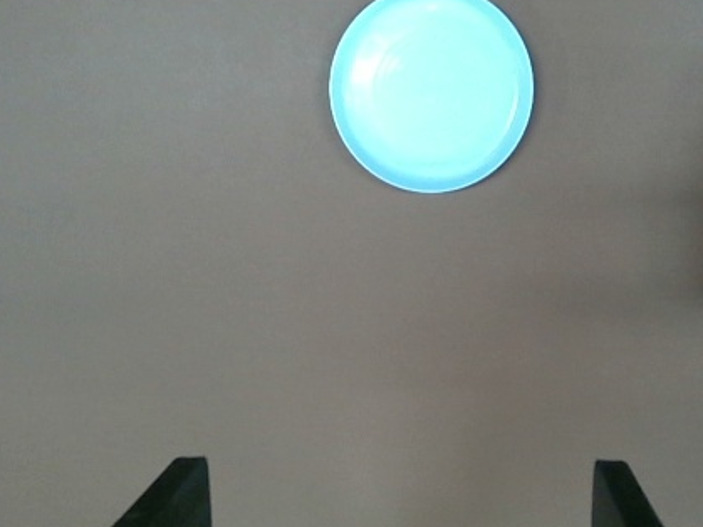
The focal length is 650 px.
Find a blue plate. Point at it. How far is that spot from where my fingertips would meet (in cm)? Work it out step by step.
Where the fingertips would meet: pixel (400, 496), depth ≈ 16.4 cm
Blue plate: pixel (430, 84), depth ≈ 59.7 cm
Forward = object depth - fingertip depth = 59.7 - 16.4 = 43.3 cm
Right of the fingertips ≈ 0.0 cm
Down from the fingertips ≈ -21.5 cm
Distance = √(forward² + right² + down²) = √(43.3² + 0.0² + (-21.5)²) = 48.3 cm
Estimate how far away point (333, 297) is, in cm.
65.1
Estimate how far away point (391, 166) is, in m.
0.612
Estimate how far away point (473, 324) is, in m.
0.651
